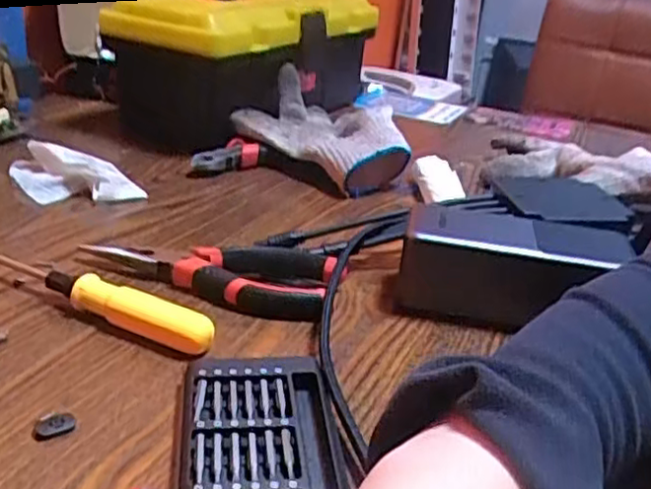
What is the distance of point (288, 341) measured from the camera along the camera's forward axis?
37.2 cm

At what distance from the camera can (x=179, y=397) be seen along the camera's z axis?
0.315 m

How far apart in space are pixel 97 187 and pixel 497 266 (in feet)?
0.972

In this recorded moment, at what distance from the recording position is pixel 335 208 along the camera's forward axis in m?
0.531

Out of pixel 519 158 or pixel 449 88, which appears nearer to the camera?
pixel 519 158

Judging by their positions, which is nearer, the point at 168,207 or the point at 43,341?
the point at 43,341

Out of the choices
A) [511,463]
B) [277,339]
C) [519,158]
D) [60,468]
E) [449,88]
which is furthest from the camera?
[449,88]

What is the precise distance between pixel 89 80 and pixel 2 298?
38.1 cm

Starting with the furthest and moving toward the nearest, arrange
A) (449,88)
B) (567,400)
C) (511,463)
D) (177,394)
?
(449,88), (177,394), (567,400), (511,463)

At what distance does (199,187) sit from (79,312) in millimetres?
188

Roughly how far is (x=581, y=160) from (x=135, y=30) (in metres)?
0.376

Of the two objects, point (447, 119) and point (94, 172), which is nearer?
point (94, 172)

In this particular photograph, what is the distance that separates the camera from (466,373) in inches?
9.11

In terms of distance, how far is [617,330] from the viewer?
0.897 feet

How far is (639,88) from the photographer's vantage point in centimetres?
110.0

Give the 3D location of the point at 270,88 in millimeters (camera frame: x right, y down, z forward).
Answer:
(-48, -137, 608)

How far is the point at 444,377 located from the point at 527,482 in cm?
4.2

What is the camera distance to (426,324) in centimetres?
39.5

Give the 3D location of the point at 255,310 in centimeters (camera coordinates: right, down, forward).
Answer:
(-3.9, 3.7, 39.1)

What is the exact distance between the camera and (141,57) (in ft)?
2.003

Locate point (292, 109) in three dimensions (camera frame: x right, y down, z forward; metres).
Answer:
(-0.031, -0.126, 0.653)

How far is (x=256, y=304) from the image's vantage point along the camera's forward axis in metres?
0.390

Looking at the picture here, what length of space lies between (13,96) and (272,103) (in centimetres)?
22.4
